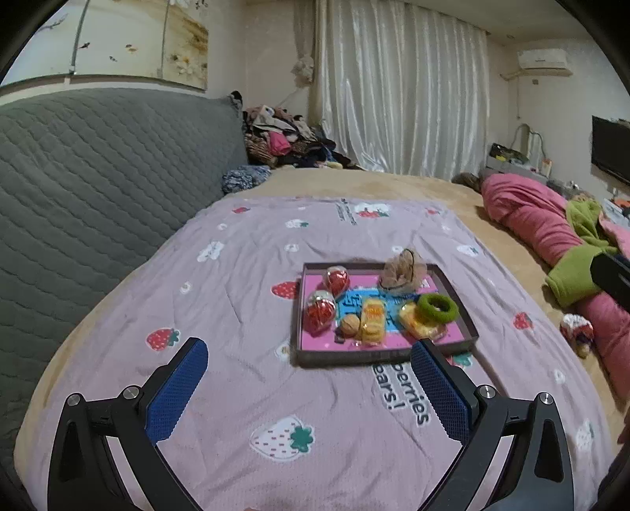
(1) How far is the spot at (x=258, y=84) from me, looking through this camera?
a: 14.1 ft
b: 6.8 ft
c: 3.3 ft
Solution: b: 6.8 ft
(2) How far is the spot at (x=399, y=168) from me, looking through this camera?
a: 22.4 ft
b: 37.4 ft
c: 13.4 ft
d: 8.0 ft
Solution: d: 8.0 ft
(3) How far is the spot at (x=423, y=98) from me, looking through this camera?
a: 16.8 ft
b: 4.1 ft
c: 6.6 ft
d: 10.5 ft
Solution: c: 6.6 ft
